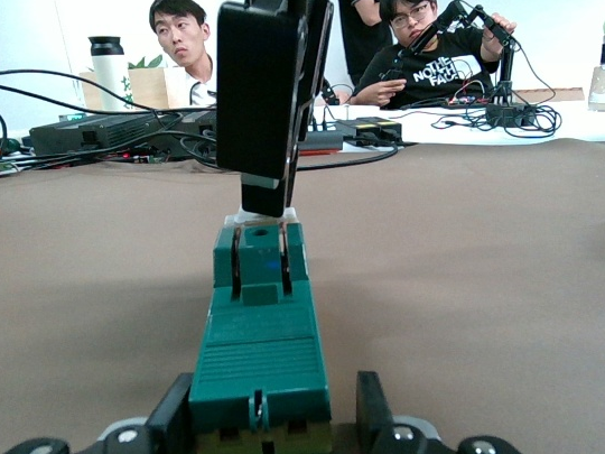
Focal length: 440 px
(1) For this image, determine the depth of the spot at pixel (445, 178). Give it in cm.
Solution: 47.2 centimetres
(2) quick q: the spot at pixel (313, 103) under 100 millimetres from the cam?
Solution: no
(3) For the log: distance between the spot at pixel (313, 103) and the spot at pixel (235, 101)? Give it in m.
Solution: 0.062 metres
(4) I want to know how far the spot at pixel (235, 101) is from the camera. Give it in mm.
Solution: 159 millimetres
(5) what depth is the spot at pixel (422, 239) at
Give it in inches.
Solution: 12.3 inches
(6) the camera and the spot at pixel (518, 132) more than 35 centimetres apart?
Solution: yes
